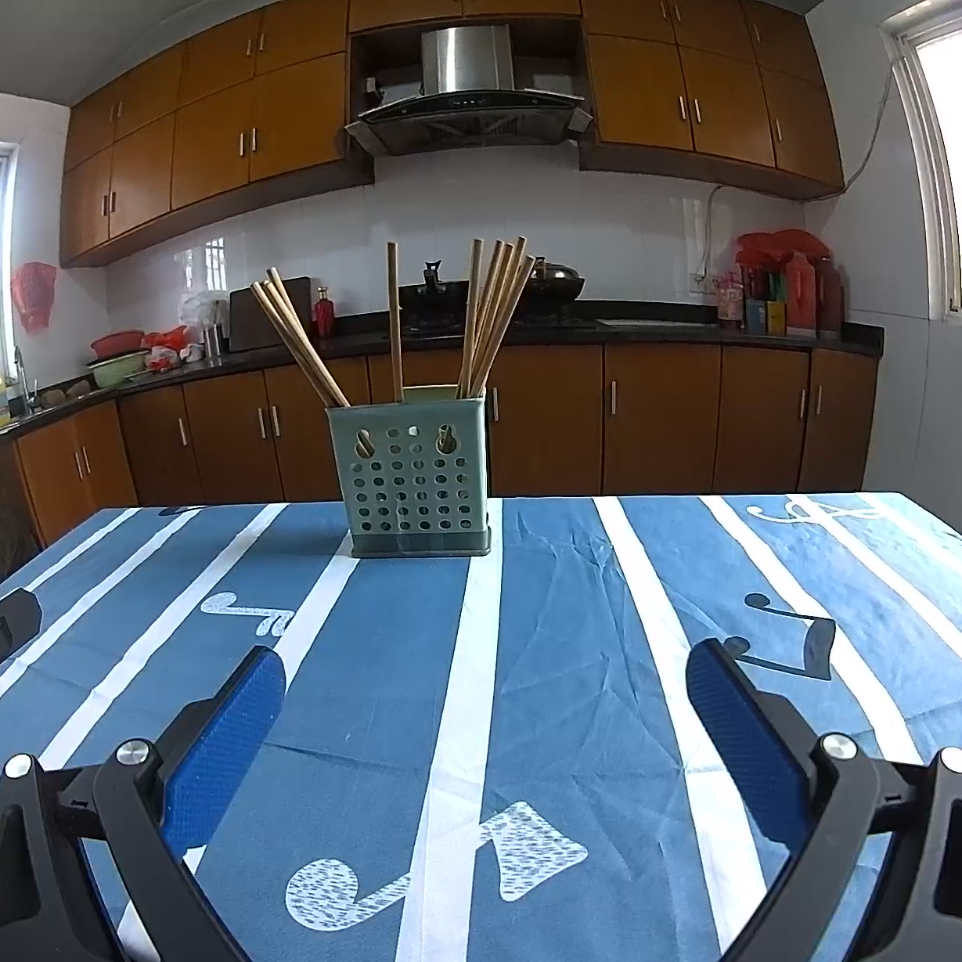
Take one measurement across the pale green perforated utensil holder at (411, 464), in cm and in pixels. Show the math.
True size ~ 12.7 cm
Edge pixels: (339, 475), (486, 468)
Size in the image = sqrt((486 - 339)**2 + (475 - 468)**2) = 147 px
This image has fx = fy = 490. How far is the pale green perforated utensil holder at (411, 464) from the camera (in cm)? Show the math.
Depth = focal length * true size / size in the image = 490 * 12.7 / 147 = 42.3 cm
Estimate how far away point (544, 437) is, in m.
1.546
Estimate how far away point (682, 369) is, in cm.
143.5
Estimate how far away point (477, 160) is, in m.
1.654
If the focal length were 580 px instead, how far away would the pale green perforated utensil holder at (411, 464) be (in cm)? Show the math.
Depth = focal length * true size / size in the image = 580 * 12.7 / 147 = 50.1 cm
